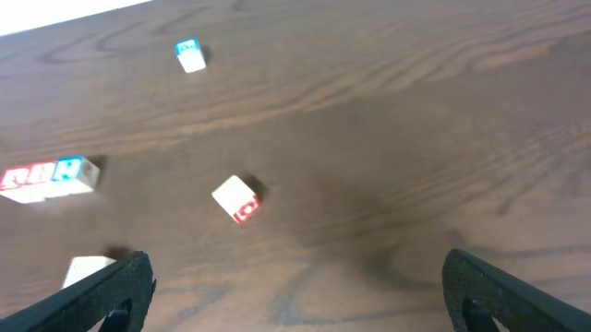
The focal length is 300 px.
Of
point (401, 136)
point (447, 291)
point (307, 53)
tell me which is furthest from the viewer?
point (307, 53)

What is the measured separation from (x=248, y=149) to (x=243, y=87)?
104 mm

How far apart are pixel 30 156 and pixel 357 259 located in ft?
1.39

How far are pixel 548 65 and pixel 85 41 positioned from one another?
2.234ft

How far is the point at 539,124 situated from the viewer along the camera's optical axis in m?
0.32

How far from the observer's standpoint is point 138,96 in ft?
1.37

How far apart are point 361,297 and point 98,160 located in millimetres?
339

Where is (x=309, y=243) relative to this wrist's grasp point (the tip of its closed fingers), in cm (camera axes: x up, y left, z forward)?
(-4.0, -1.6, 19.1)

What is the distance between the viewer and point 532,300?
0.06 m

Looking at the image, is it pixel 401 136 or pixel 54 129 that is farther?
pixel 54 129

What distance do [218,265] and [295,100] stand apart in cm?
21.3

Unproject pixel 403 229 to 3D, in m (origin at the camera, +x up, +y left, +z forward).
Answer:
(-0.061, -0.104, 0.282)

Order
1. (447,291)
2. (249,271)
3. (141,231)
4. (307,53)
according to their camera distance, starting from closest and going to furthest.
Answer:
(447,291), (249,271), (141,231), (307,53)

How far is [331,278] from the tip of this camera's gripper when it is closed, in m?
0.19

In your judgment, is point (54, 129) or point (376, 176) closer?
point (376, 176)

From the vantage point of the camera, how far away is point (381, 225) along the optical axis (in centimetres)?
28.6

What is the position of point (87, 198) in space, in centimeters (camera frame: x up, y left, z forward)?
(-3.9, 23.5, 33.9)

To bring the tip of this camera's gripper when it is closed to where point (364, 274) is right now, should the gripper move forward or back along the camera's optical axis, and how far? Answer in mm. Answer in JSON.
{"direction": "forward", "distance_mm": 171}

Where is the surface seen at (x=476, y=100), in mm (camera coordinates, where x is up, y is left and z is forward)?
(75, -214, 348)

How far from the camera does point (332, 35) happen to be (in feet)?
1.43

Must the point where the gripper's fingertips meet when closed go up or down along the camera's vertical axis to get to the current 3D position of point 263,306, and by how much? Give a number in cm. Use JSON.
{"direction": "down", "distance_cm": 9.0}

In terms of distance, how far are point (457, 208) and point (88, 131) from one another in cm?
45.1

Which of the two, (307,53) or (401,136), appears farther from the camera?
(307,53)

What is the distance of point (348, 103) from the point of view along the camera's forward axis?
36.6 cm

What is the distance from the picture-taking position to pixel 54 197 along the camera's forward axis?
0.34m

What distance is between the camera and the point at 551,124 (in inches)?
12.59

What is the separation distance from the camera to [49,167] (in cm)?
32.9
